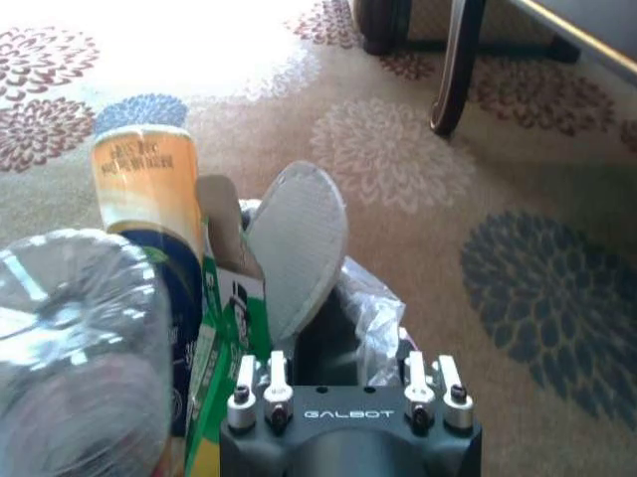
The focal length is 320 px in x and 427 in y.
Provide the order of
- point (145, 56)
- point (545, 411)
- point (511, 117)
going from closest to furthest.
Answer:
1. point (545, 411)
2. point (511, 117)
3. point (145, 56)

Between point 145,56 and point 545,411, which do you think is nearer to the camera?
point 545,411

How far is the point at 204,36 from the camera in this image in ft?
4.272

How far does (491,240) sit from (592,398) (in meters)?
0.268

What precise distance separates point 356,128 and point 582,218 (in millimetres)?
568

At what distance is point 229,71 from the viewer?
1120mm

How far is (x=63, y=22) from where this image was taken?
1332 millimetres

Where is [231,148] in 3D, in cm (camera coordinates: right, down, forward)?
(-23.5, -18.7, 83.5)

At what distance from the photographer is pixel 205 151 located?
2.708 ft

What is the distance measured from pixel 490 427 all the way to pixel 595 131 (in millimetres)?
921

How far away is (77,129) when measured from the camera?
0.855 metres

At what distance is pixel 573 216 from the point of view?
2.403 ft

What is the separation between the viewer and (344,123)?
3.076ft

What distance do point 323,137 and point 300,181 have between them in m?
0.680

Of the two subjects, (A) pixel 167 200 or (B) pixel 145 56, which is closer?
(A) pixel 167 200

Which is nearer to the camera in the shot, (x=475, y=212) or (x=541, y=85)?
(x=475, y=212)

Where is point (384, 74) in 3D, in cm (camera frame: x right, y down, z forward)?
(22.5, -46.4, 116.8)

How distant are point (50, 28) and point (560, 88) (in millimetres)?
1965

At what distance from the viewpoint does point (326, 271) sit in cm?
20.8

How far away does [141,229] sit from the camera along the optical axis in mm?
200

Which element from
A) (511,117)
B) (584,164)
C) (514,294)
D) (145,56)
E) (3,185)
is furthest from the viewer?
(145,56)

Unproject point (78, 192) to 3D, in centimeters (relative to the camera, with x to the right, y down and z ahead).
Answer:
(-53.9, -8.7, 70.7)

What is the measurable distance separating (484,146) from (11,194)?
3.767ft
